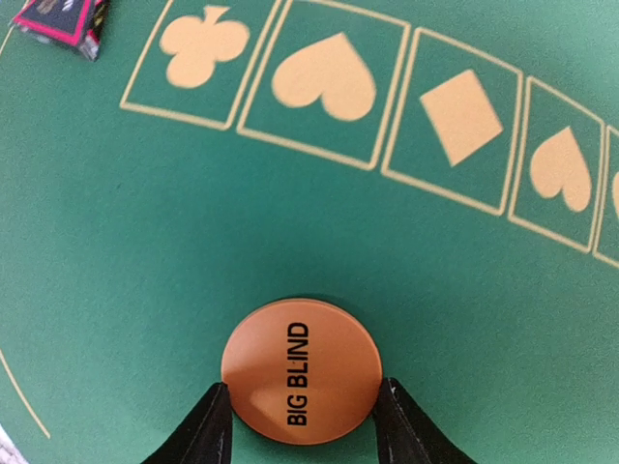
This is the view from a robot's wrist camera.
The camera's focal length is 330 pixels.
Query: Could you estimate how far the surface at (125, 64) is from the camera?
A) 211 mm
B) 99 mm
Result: B)
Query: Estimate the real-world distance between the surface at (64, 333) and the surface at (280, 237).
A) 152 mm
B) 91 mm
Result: B)
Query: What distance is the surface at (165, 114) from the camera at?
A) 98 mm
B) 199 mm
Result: A)
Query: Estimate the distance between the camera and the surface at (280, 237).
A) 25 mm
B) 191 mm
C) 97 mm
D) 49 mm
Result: C)
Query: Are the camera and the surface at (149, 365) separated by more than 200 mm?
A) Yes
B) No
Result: B)
